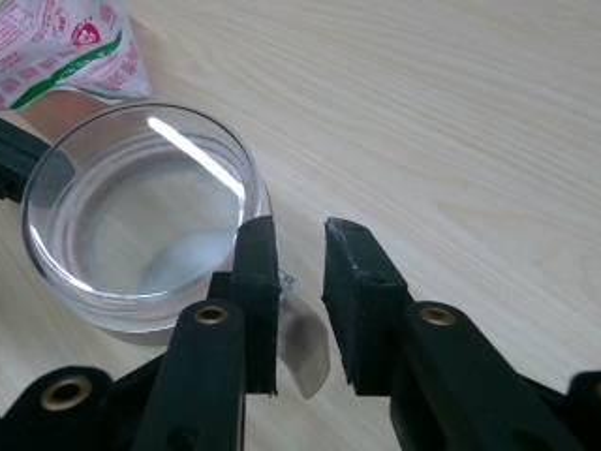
Prompt: Estimate depth: the spot at (508,102).
Response: Approx. 28.3 cm

Prompt: Estimate depth: the packet at (47,46).
Response: Approx. 25.9 cm

Prompt: Estimate depth: the spot at (327,416).
Response: Approx. 19.1 cm

Prompt: Estimate depth: the spot at (205,44).
Response: Approx. 33.1 cm

Prompt: Estimate depth: the spot at (42,109).
Response: Approx. 30.4 cm

Prompt: Estimate depth: the spot at (596,295).
Response: Approx. 21.6 cm

Prompt: Can you see whether the spot at (568,305) or the spot at (237,40) is farther from the camera?
Response: The spot at (237,40)

Prompt: Q: distance between the spot at (596,295) and the packet at (47,46)?
Response: Approx. 35.6 cm

